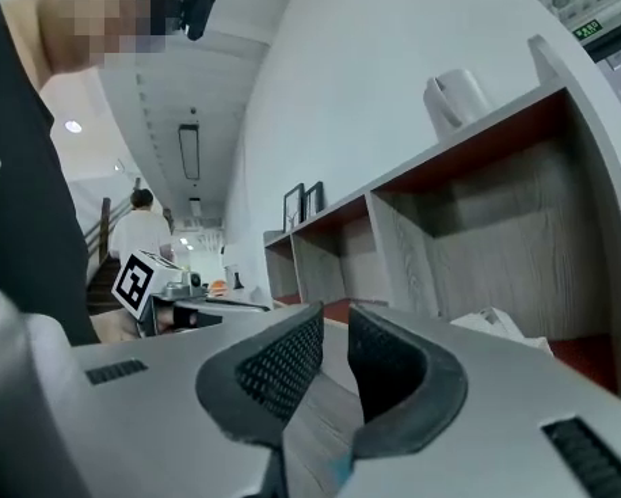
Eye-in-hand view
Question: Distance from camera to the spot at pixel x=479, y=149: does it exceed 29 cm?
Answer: no

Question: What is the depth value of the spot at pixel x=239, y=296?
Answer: 165.6 cm

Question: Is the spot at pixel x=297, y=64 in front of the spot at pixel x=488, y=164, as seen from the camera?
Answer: no

